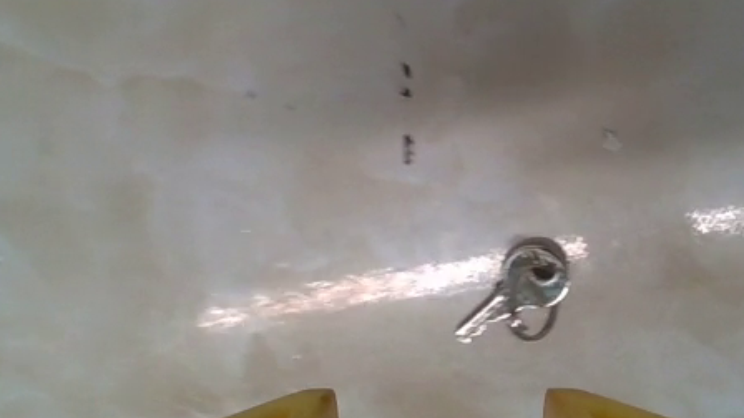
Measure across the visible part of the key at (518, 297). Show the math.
Real span ≈ 1.6 cm
Opposite edges: (495, 282), (554, 321)
Apparent span = sqrt((554 - 495)^2 + (321 - 282)^2) = 71 px
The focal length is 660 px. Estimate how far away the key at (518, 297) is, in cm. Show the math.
Depth = focal length * real span / apparent span = 660 * 1.6 / 71 = 14.9 cm
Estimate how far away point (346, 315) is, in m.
0.15
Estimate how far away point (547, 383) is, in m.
0.15
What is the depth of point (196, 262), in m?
0.15
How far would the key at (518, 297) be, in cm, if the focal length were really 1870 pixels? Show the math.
Depth = focal length * real span / apparent span = 1870 * 1.6 / 71 = 42.1 cm
